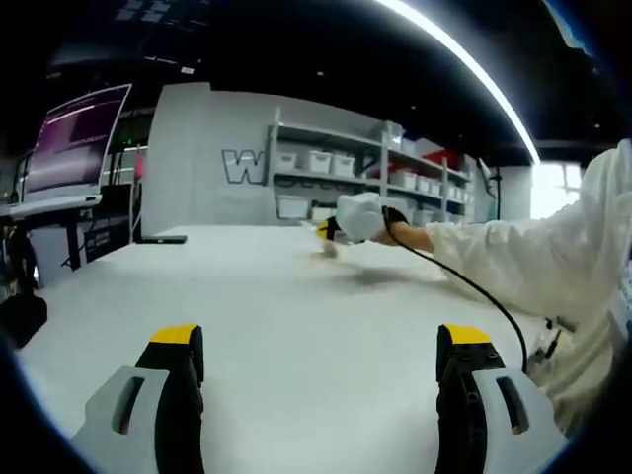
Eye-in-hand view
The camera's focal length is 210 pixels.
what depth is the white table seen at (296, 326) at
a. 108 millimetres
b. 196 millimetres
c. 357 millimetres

b

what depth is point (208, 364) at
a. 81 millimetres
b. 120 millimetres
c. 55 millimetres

b

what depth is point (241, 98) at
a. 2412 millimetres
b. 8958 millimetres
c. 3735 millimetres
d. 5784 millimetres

a

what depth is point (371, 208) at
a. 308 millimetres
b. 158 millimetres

a

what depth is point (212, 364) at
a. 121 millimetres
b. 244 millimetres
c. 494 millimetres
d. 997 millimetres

a

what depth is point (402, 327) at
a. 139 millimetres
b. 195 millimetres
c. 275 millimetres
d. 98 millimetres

b

